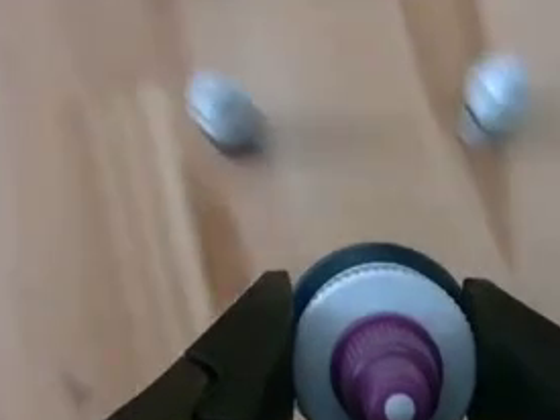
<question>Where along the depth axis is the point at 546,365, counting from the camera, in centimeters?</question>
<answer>I'd estimate 7.6 centimeters.</answer>
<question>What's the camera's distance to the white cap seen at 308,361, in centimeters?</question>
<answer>I'd estimate 9.0 centimeters.</answer>
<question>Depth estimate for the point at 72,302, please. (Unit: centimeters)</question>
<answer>Estimated at 23.5 centimeters.</answer>
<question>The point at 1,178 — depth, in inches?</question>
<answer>I'd say 9.7 inches.</answer>
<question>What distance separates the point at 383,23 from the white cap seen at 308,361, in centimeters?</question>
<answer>Best guess: 18.5 centimeters.</answer>
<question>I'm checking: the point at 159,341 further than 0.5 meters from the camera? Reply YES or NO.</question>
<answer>NO</answer>
